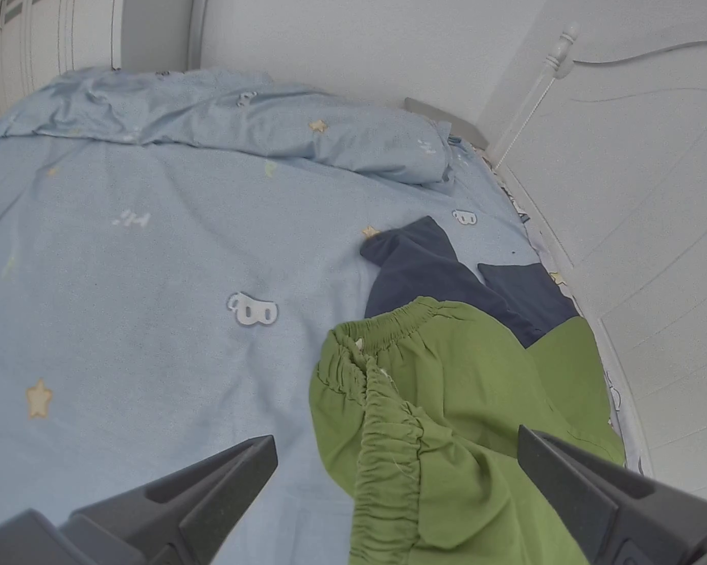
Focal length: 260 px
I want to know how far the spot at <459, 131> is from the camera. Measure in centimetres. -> 101.8
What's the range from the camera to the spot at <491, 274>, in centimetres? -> 39.3
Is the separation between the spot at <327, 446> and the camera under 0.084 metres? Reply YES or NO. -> NO
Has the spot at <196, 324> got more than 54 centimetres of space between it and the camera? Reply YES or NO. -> NO
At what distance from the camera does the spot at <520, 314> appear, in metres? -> 0.346
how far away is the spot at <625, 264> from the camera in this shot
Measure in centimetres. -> 32.3
